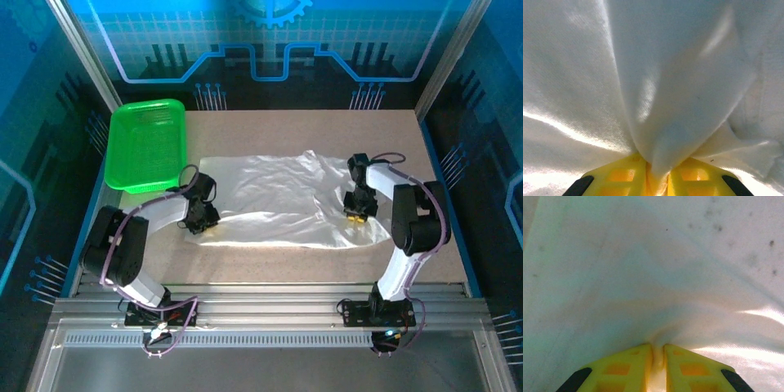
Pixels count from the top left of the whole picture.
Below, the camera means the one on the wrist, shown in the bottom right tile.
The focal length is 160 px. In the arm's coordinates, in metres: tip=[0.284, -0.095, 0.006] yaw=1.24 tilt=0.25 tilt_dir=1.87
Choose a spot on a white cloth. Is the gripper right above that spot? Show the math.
White cloth: at (657, 353)
Going straight down, the gripper lands at: (655, 352)
Error right in the picture ≈ 0.001 m
Error up in the picture ≈ 0.001 m
Picture right, in the arm's axes = (cos(yaw), sin(yaw)) = (cos(1.24), sin(1.24)) = (0.325, 0.946)
Picture up, in the arm's axes = (-sin(yaw), cos(yaw)) = (-0.946, 0.325)
Move = error right * picture right + error up * picture up = 0.001 * (0.325, 0.946) + 0.001 * (-0.946, 0.325) = (-0.001, 0.001) m
New position = tip + move = (0.284, -0.095) + (-0.001, 0.001) = (0.283, -0.094) m
Distance to move = sqrt((-0.001)^2 + 0.001^2) = 0.001 m
Lined up (within 0.02 m)? 0.001 < 0.02, so yes
